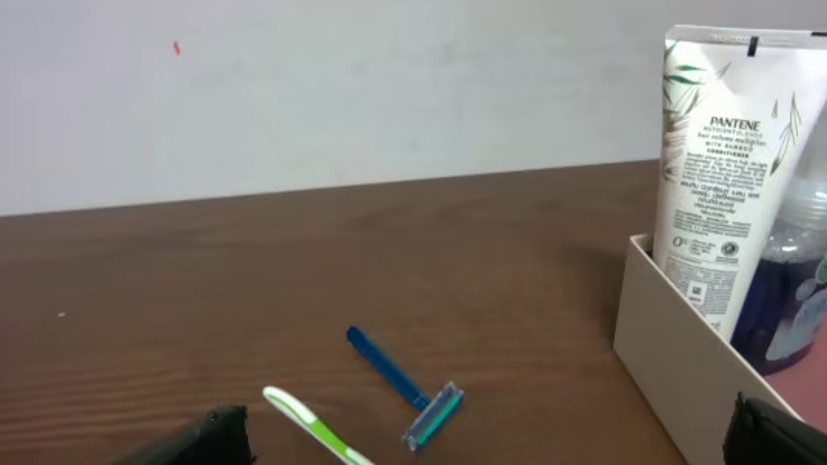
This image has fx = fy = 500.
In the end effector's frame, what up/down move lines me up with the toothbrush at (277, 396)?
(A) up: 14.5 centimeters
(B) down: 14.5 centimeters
(B) down: 14.5 centimeters

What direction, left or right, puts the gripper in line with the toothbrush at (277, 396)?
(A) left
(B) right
(A) left

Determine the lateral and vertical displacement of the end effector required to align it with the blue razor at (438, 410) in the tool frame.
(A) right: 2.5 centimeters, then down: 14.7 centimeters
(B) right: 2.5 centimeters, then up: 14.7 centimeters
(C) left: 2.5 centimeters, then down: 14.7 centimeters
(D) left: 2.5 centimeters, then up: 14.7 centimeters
(C) left: 2.5 centimeters, then down: 14.7 centimeters

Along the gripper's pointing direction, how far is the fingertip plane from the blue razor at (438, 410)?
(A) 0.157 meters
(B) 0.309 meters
(A) 0.157 meters

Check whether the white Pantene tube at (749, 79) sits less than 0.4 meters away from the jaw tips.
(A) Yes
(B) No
(A) Yes

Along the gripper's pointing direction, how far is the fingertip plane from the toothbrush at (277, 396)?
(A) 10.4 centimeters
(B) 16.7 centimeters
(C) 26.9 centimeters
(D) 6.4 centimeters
(B) 16.7 centimeters

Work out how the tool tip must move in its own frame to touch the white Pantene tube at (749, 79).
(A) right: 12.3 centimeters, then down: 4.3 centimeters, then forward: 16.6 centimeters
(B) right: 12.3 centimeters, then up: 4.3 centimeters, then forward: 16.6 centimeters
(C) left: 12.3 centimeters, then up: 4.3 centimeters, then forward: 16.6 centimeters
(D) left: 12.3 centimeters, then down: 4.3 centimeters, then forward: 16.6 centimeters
(B) right: 12.3 centimeters, then up: 4.3 centimeters, then forward: 16.6 centimeters

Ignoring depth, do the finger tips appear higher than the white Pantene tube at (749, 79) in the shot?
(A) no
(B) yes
(A) no

